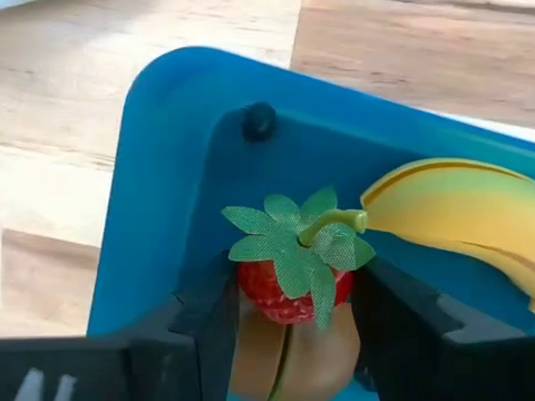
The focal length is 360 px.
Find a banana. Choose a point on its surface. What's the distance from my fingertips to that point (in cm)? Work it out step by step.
Where the fingertips would meet: at (299, 261), depth ≈ 10.9 cm
Banana: at (459, 205), depth ≈ 12.1 cm
Forward = object depth - fingertip depth = 12.1 - 10.9 = 1.2 cm
Right of the fingertips ≈ 5.5 cm
Down from the fingertips ≈ -1.7 cm
Straight-line distance = √(forward² + right² + down²) = √(1.2² + 5.5² + (-1.7)²) = 5.9 cm
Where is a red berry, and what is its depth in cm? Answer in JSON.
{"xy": [288, 311], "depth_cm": 9.3}
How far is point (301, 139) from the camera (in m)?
0.150
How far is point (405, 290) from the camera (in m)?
0.075
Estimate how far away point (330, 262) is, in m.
0.091
